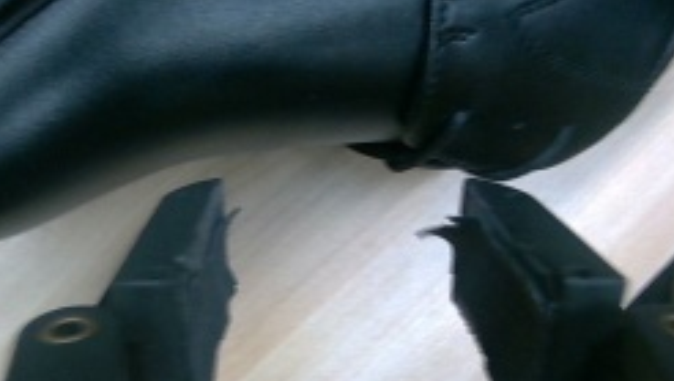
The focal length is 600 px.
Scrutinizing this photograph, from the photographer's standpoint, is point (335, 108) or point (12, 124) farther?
point (335, 108)

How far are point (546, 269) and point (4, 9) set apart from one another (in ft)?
0.33

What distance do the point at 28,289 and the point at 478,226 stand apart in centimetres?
16.6

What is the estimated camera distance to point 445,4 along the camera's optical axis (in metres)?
0.12

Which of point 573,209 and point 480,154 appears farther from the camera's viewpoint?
point 573,209

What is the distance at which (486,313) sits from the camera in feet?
0.32

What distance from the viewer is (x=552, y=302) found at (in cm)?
7.8

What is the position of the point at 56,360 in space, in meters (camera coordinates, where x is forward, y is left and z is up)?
(0.067, 0.033, -0.020)

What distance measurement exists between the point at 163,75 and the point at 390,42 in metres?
0.05

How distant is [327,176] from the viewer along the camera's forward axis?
220mm

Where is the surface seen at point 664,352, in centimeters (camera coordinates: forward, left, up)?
(6.8, -3.7, -1.8)

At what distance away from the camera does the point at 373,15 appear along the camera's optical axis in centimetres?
12.3

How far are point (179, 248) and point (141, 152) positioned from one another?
0.126 ft

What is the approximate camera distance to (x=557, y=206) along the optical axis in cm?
23.4

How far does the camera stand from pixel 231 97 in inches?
4.82

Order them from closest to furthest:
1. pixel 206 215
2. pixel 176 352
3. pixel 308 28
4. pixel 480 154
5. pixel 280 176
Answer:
pixel 176 352 → pixel 206 215 → pixel 308 28 → pixel 480 154 → pixel 280 176

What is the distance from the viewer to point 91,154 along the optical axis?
120mm
